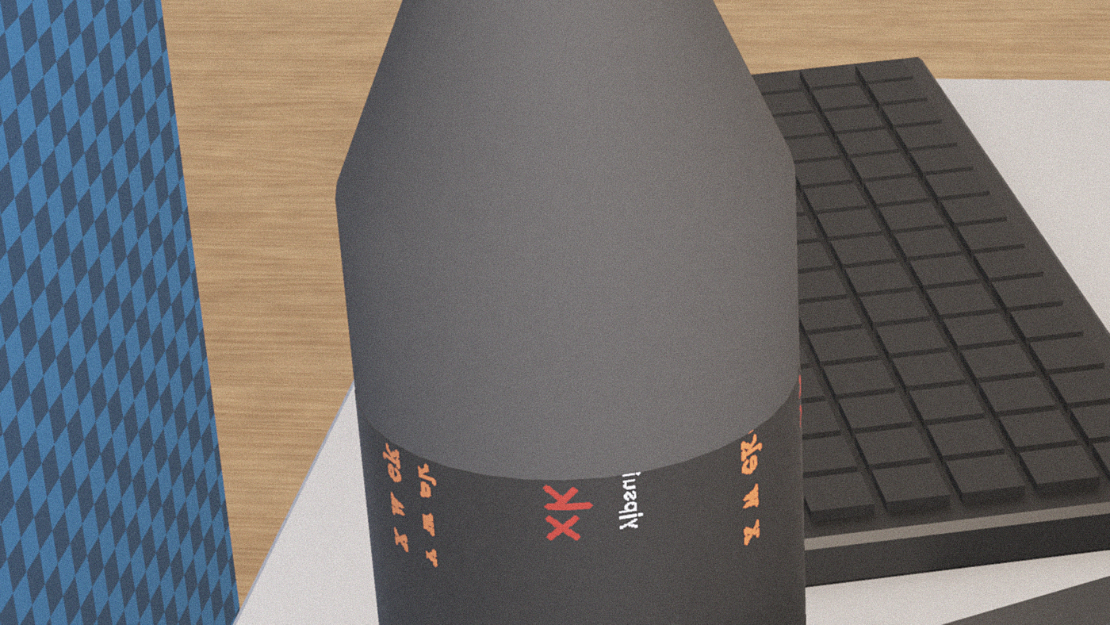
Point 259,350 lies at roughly 2.59 meters from the camera.
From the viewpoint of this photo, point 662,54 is 0.44 meters away.
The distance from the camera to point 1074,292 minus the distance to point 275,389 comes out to -1.73 meters.
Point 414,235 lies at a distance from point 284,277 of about 2.30 meters.
